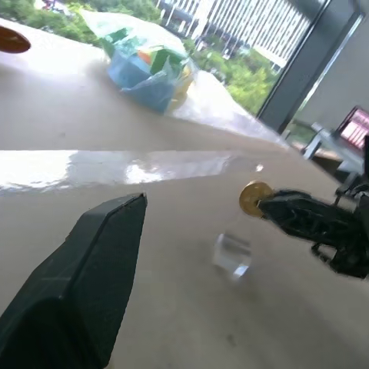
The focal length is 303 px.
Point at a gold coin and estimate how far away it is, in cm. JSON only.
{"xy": [253, 197], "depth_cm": 25.2}
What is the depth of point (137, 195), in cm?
9.7
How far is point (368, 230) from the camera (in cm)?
9.7
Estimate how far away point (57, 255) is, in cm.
6.3
